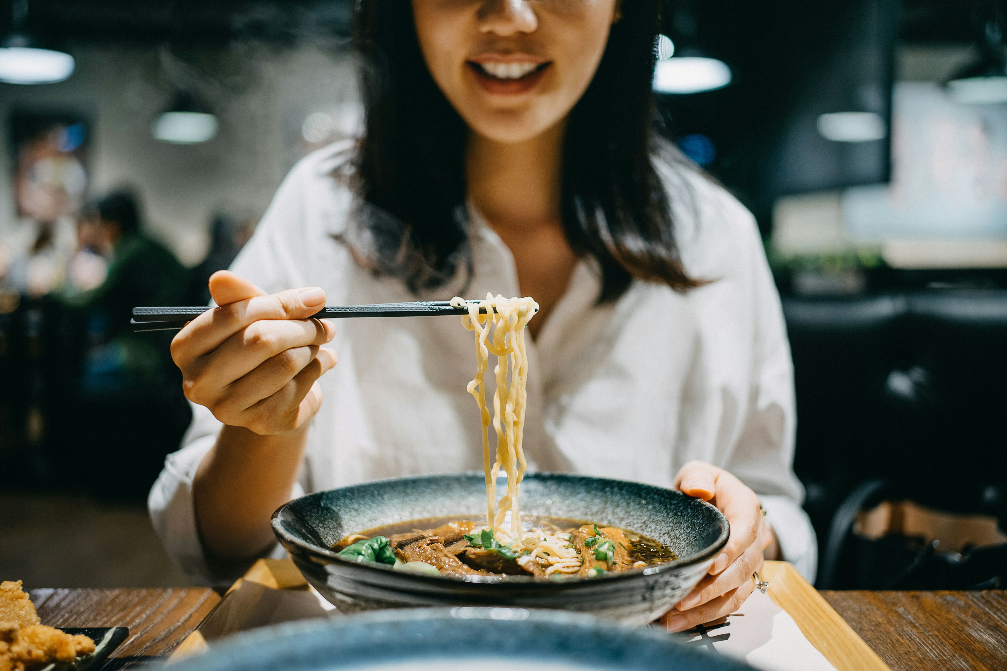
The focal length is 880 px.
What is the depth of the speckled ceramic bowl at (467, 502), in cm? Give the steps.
Endpoints: (272, 527), (725, 544)
Real span ≈ 22.0 cm
Span in the image = √((725 - 272)² + (544 - 527)²) = 453 px
Distance from the camera = focal length × real span / span in the image = 880 × 22.0 / 453 = 42.7 cm
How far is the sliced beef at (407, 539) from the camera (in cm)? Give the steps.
Endpoints: (389, 542), (430, 535)
Real span ≈ 2.1 cm
Span in the image = √((430 - 389)² + (542 - 535)²) = 42 px
Distance from the camera = focal length × real span / span in the image = 880 × 2.1 / 42 = 44.0 cm
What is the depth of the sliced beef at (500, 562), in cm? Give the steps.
Endpoints: (457, 557), (534, 572)
Real span ≈ 3.8 cm
Span in the image = √((534 - 457)² + (572 - 557)²) = 78 px
Distance from the camera = focal length × real span / span in the image = 880 × 3.8 / 78 = 42.9 cm
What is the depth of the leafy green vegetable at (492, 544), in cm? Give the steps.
Endpoints: (465, 534), (520, 555)
Real span ≈ 2.9 cm
Span in the image = √((520 - 465)² + (555 - 534)²) = 59 px
Distance from the camera = focal length × real span / span in the image = 880 × 2.9 / 59 = 43.3 cm
